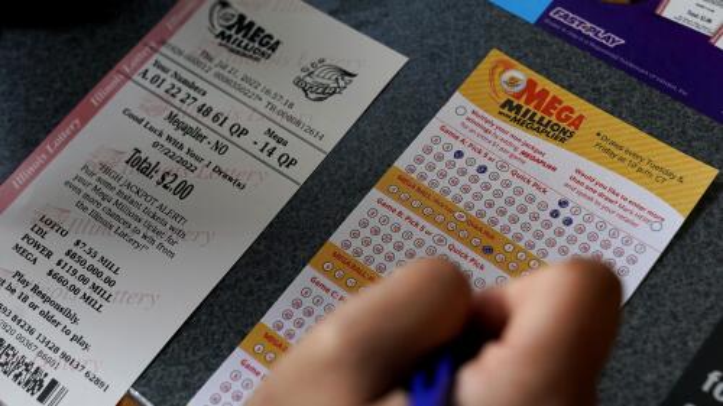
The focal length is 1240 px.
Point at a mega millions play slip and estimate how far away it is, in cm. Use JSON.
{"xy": [490, 207], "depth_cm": 31.6}
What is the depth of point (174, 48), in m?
0.347
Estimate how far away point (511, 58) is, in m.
0.332
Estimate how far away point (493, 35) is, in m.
0.337
